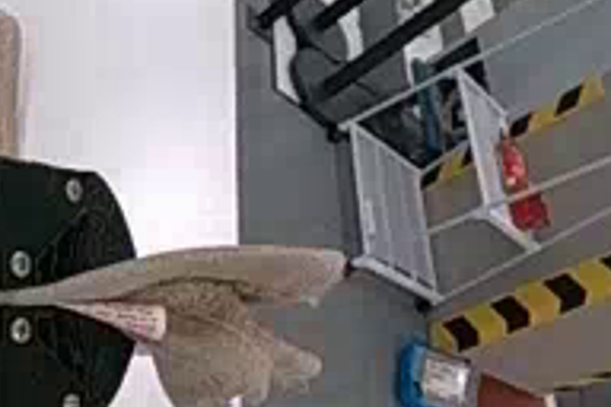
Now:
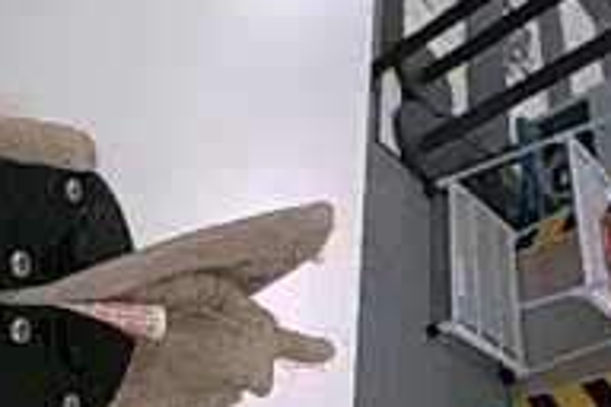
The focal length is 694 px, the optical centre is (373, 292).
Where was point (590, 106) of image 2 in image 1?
[479, 42]
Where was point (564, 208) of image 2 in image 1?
[462, 142]
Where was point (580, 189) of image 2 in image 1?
[473, 120]
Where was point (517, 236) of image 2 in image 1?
[421, 174]
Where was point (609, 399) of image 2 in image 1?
[517, 314]
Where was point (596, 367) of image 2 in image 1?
[504, 286]
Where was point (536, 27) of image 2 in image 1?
out of view
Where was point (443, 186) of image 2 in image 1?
[345, 129]
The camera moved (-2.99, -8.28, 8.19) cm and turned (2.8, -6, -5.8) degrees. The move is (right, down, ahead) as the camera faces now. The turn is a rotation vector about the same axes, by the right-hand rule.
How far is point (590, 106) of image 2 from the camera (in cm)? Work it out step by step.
Match in image 1: (479, 42)
Lens distortion: small
With the camera's turn undone = (479, 42) rotated by (-2.8, 6, 5.8) degrees = (576, 90)
Shift in y = 90 - 106 = -16 px
Pixels from centre = 90 - 292 = -202 px
Depth = (focal length × move down - pixels from centre × move ahead) / shift = (694 × (-8.28) - (-202) × 8.19) / (-16) = (-5746.32 - (-1654.38)) / (-16) = -4091.94 / (-16) = 255.7 cm
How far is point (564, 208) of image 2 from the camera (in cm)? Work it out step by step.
Match in image 1: (462, 142)
Lens distortion: small
With the camera's turn undone = (462, 142) rotated by (-2.8, 6, 5.8) degrees = (549, 188)
Shift in y = 188 - 208 = -20 px
Pixels from centre = 188 - 292 = -104 px
Depth = (focal length × move down - pixels from centre × move ahead) / shift = (694 × (-8.28) - (-104) × 8.19) / (-20) = (-5746.32 - (-851.76)) / (-20) = -4894.56 / (-20) = 244.7 cm
